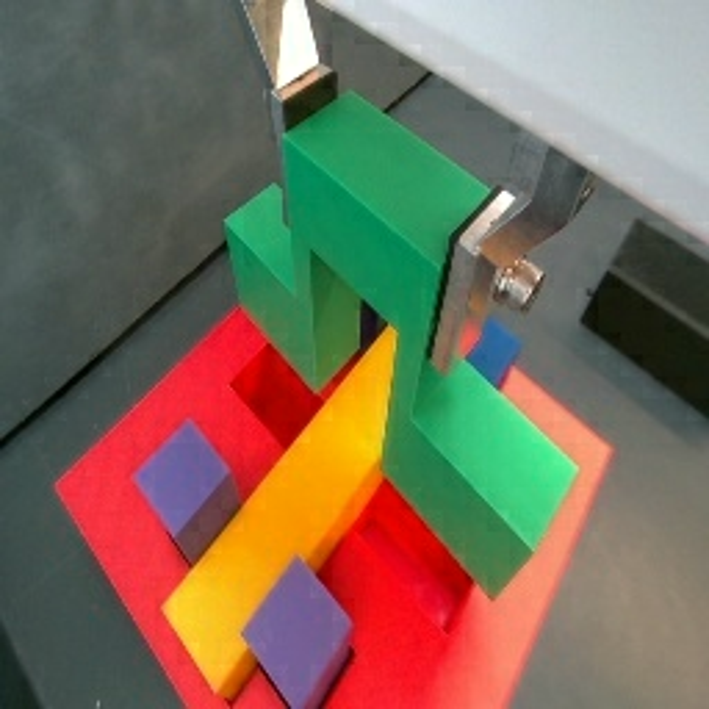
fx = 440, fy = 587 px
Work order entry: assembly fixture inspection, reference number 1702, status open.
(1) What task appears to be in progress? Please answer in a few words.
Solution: Assembling interlocking coloured blocks
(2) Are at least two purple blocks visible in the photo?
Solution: Yes, at least two purple blocks are visible.
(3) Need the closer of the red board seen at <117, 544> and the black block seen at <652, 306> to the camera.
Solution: red board
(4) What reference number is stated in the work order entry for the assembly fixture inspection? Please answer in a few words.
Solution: Reference number 1702
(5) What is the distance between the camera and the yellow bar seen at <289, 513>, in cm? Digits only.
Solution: 20.7
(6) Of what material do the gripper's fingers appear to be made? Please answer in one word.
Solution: Metal
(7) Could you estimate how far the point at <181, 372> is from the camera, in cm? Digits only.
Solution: 27.3
